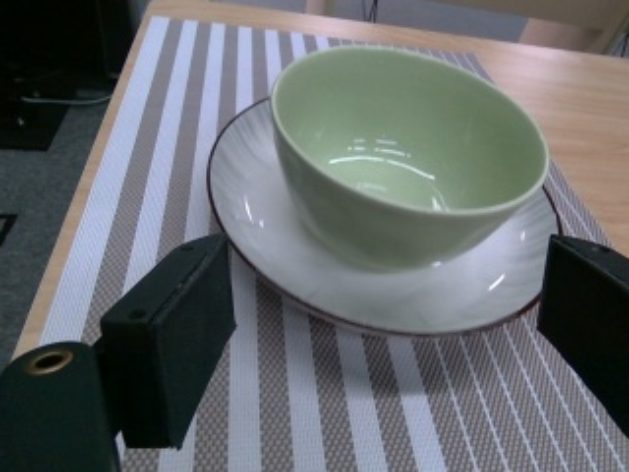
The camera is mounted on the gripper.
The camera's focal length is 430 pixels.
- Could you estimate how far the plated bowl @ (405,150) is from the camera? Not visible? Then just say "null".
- around 9.8 inches
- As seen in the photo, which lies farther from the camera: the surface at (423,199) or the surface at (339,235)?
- the surface at (423,199)
